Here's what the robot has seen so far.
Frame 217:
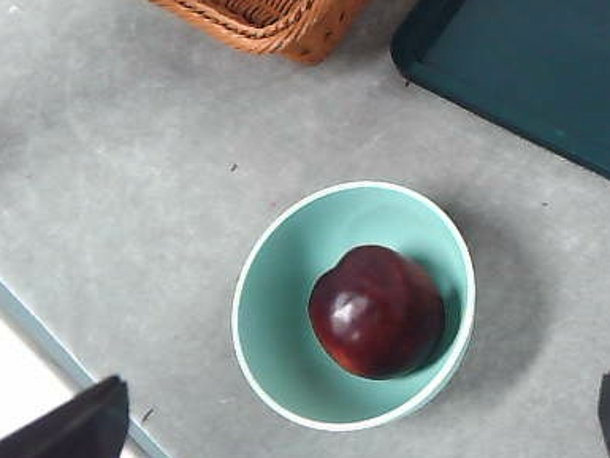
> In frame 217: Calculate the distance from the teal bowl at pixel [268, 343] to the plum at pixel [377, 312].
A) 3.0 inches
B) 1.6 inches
A)
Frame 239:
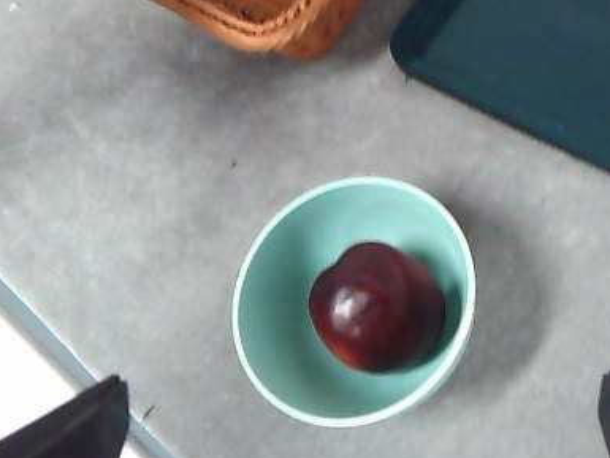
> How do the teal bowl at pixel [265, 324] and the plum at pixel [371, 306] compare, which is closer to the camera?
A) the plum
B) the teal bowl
A)
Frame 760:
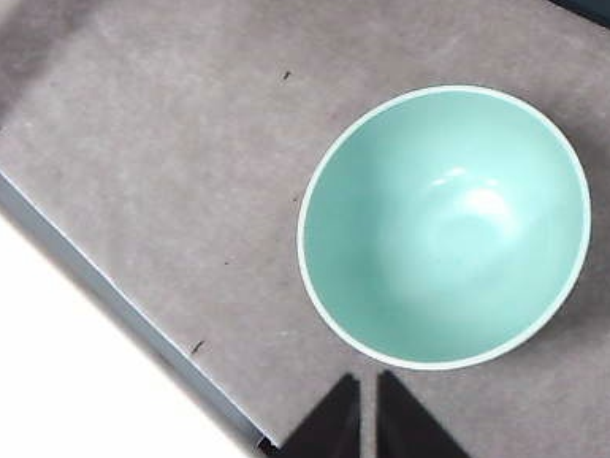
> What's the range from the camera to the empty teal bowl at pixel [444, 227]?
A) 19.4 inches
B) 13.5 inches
B)
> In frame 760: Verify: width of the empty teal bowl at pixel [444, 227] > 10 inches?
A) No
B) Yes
A)
